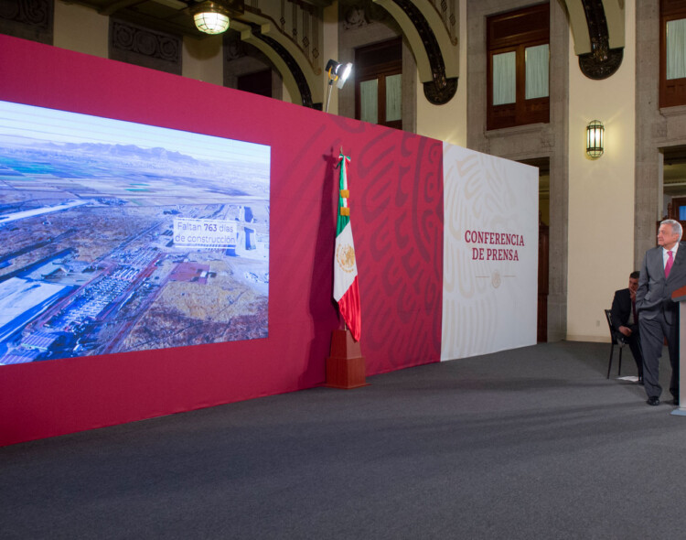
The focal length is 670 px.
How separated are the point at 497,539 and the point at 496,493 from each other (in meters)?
0.58

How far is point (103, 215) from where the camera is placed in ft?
15.3

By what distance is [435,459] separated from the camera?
3.91 meters

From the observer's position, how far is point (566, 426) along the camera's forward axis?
15.5ft

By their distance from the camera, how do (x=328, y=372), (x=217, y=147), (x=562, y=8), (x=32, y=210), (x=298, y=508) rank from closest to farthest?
(x=298, y=508), (x=32, y=210), (x=217, y=147), (x=328, y=372), (x=562, y=8)

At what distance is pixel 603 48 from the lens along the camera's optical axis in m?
10.2

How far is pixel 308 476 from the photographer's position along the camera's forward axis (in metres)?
3.59

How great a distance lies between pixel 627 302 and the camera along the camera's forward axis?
21.8ft

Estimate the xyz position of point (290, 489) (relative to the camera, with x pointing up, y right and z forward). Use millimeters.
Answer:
(-1110, -267, 3375)

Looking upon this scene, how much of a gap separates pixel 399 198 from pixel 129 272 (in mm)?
3508

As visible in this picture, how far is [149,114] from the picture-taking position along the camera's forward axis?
4.96m

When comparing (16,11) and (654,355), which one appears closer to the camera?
(654,355)

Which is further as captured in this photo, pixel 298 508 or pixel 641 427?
pixel 641 427

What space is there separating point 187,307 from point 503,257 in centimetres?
528

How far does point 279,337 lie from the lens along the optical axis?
6.00 metres

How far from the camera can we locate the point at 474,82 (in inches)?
453

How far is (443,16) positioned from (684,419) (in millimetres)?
8553

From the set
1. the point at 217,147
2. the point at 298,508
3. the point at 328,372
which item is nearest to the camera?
the point at 298,508

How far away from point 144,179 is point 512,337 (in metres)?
6.16

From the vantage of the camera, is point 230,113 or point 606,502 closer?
point 606,502

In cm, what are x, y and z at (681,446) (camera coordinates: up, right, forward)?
(-112, 216, 423)

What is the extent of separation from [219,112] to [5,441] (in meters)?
2.92

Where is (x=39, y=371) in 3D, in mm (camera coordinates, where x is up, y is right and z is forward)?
(-662, -1985, 4359)
